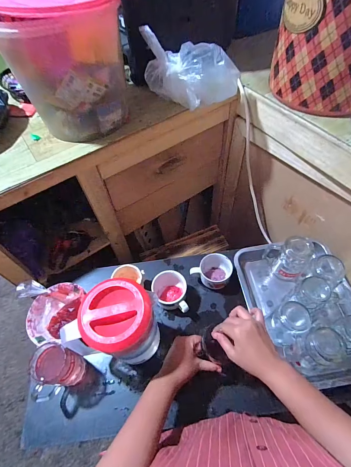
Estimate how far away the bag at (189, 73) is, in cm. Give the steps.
Edge pixels: (139, 27), (236, 94)
Physical span ≈ 27.3 cm
Span in pixels = √((236 − 139)² + (94 − 27)²) = 118 px
Focal length ≈ 260 px
Depth = focal length × physical span ÷ span in pixels = 260 × 27.3 ÷ 118 = 60.2 cm
